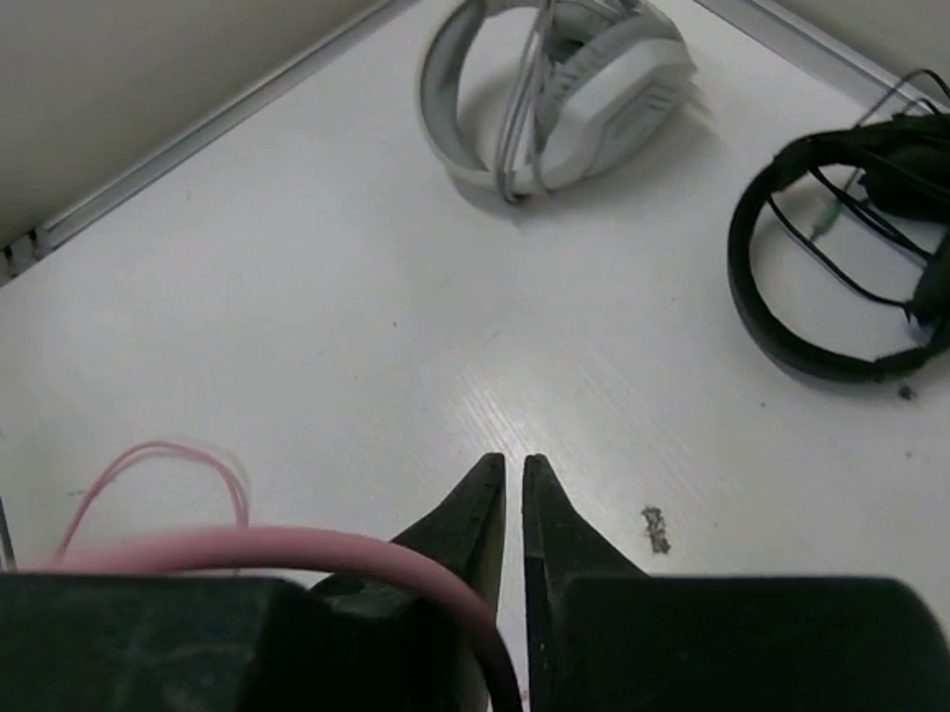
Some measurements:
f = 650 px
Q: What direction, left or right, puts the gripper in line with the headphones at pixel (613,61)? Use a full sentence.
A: Relative to my fingers, the headphones at pixel (613,61) is on my right.
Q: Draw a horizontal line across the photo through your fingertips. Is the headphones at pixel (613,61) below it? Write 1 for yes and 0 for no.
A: 0.
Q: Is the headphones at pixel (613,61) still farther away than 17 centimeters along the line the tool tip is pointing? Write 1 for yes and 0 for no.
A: 1
